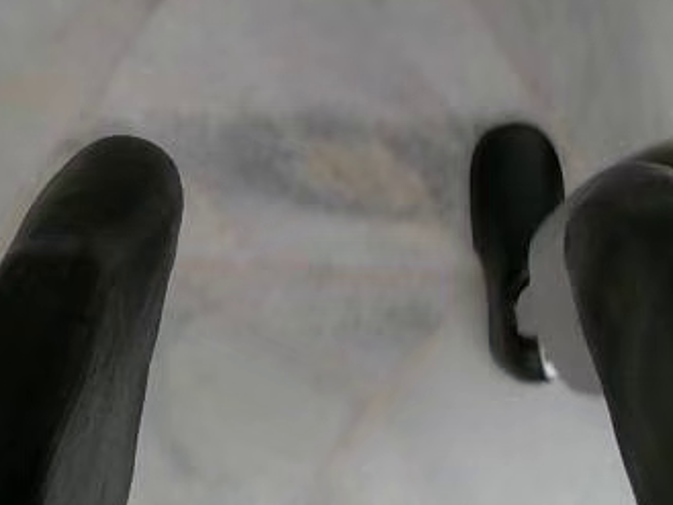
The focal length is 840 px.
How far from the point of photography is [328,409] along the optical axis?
2.157 feet

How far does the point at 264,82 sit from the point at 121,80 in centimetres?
11.0

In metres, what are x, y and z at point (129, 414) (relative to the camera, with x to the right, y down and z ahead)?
(-0.022, 0.017, 0.089)

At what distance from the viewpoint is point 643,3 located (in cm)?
60.2

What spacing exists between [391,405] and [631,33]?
13.13 inches

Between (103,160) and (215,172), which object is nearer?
(103,160)

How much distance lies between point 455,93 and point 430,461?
284mm

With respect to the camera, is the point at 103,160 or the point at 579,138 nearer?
the point at 103,160

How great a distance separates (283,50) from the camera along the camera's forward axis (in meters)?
0.611

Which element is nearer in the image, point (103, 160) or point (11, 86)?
point (103, 160)

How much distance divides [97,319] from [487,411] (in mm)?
613

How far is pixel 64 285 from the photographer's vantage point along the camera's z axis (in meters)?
0.070

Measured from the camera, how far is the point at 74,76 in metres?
0.619

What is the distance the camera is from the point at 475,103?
615 millimetres

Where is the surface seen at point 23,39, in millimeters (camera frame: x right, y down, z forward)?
(-240, -162, 616)

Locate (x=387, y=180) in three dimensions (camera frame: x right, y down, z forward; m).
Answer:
(0.038, -0.054, 0.626)

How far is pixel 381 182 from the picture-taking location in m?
0.626

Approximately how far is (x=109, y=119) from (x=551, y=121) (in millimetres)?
333

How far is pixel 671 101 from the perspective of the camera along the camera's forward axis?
61.3cm

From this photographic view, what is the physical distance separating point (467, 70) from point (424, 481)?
31.8 cm

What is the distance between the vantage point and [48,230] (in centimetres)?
7.9
